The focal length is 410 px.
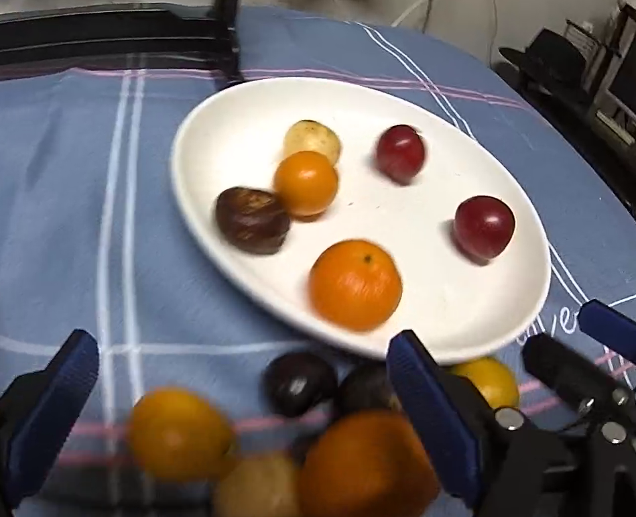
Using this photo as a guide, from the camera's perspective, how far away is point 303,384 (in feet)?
0.529

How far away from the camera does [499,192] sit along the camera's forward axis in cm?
30.1

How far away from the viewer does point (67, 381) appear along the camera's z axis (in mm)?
83

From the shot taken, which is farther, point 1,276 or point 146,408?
point 1,276

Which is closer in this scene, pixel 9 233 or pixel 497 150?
pixel 9 233

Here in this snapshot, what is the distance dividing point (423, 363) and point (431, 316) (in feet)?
0.420

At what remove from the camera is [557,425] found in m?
0.197

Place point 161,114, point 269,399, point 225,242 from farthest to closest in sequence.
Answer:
1. point 161,114
2. point 225,242
3. point 269,399

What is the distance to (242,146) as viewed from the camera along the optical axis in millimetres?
267

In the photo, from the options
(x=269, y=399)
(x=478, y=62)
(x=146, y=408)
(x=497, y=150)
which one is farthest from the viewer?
(x=478, y=62)

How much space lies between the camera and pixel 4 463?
0.054 meters

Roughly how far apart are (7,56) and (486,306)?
42.4cm

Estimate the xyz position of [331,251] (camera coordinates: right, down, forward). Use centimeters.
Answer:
(0.6, -0.3, 18.9)

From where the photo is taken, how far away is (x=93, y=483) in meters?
0.126

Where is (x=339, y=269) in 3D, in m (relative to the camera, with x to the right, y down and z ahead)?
(0.010, 0.005, 0.184)

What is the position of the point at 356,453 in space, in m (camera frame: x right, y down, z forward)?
(0.014, 0.058, 0.114)

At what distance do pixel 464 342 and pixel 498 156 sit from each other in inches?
9.32

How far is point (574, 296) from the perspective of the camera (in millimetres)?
269

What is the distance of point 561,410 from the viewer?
20.5 centimetres

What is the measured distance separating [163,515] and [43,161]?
8.70 inches

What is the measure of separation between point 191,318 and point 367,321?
0.082m

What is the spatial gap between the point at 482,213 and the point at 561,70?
1065mm
